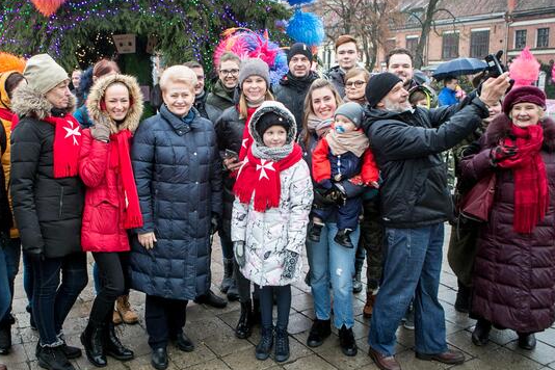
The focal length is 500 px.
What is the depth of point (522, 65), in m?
3.326
